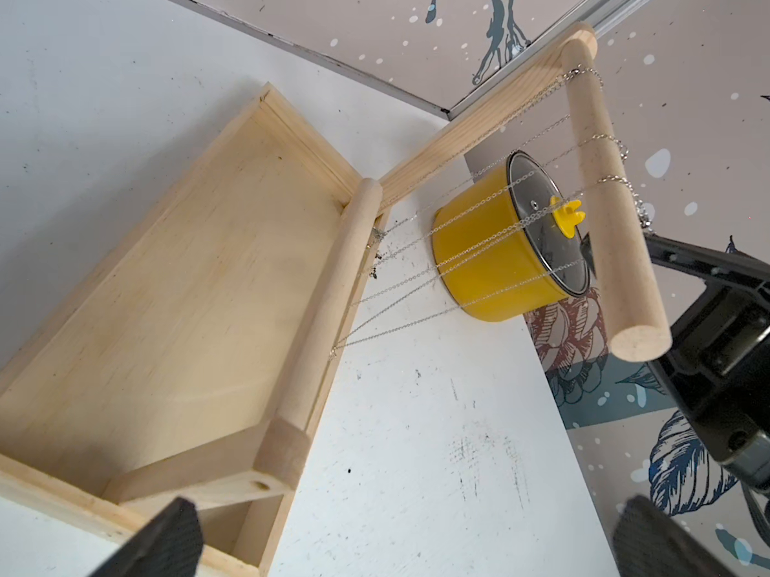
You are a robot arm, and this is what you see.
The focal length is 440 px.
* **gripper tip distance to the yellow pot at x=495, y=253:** 381 mm
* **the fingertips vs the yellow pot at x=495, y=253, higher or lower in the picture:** lower
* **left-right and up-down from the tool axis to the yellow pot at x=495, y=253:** 94 mm to the right, 105 mm down
